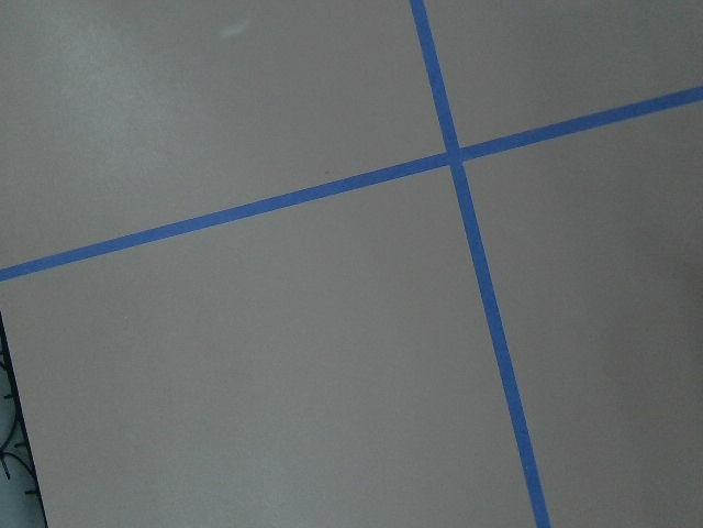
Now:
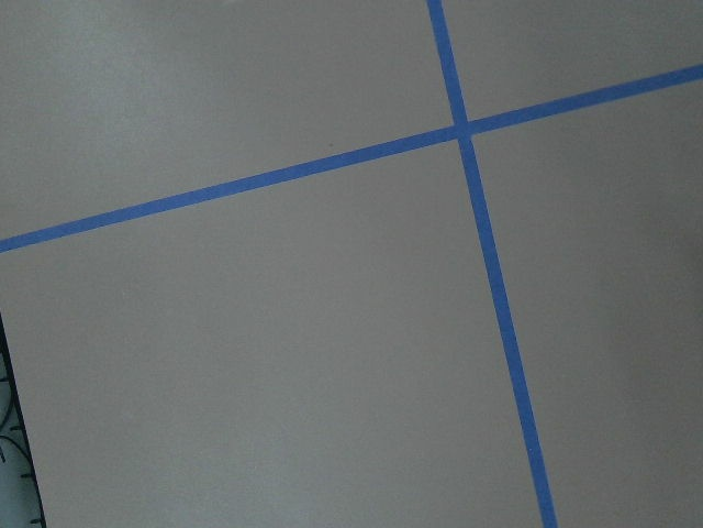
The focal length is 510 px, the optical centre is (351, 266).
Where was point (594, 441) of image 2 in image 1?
[590, 459]
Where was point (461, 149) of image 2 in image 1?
[453, 174]
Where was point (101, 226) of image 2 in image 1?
[104, 253]
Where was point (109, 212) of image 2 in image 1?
[111, 240]
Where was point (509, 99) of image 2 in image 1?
[499, 126]
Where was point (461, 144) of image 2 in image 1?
[453, 170]
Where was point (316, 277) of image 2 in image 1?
[315, 301]
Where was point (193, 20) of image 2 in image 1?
[192, 52]
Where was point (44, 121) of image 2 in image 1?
[47, 152]
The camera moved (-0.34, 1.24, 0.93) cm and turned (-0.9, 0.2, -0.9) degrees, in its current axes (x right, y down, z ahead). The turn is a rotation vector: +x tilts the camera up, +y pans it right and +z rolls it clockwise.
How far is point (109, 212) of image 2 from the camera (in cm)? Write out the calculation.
In image 1: (111, 240)
Lens distortion: small
With the camera's turn undone = (111, 240) rotated by (0.9, -0.2, 0.9) degrees = (109, 228)
Shift in y = 228 - 212 = 16 px
Pixels from centre = 228 - 266 = -38 px
Depth = (focal length * move down - pixels from centre * move ahead) / shift = (510 * 1.24 - (-38) * 0.93) / 16 = (632.4 - (-35.34)) / 16 = 667.74 / 16 = 41.7 cm
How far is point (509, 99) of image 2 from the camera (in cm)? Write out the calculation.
In image 1: (499, 126)
Lens distortion: small
With the camera's turn undone = (499, 126) rotated by (0.9, -0.2, 0.9) degrees = (500, 120)
Shift in y = 120 - 99 = 21 px
Pixels from centre = 120 - 266 = -146 px
Depth = (focal length * move down - pixels from centre * move ahead) / shift = (510 * 1.24 - (-146) * 0.93) / 21 = (632.4 - (-135.78)) / 21 = 768.18 / 21 = 36.6 cm
